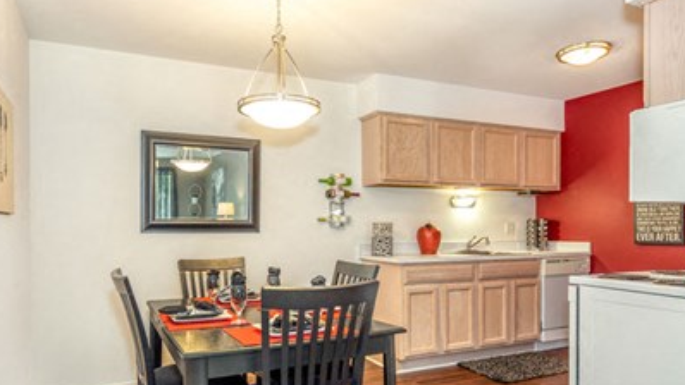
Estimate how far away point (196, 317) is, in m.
2.33
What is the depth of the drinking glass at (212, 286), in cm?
281.0
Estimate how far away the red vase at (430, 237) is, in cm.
462.5
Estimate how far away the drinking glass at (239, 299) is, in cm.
231.4
